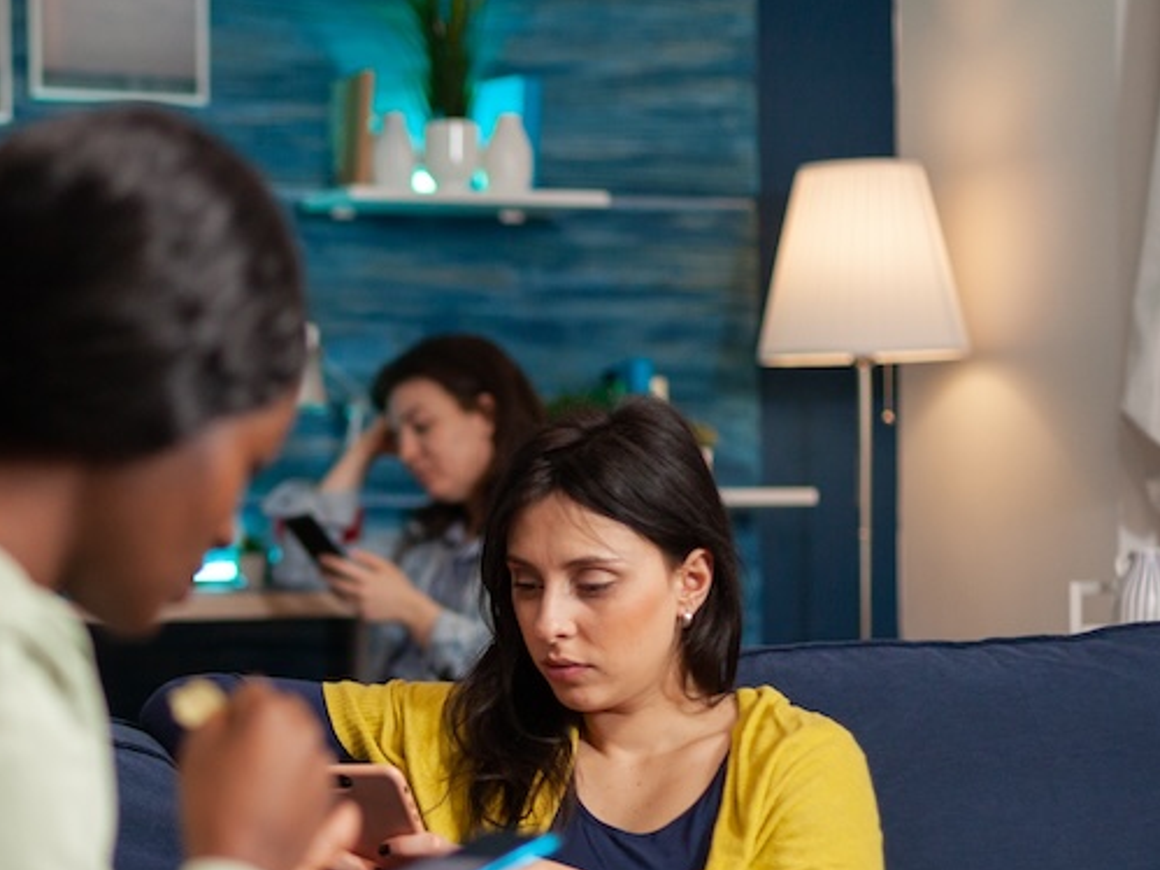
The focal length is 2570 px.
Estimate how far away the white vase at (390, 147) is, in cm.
478.1
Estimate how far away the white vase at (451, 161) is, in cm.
480.9
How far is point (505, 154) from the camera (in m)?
4.848
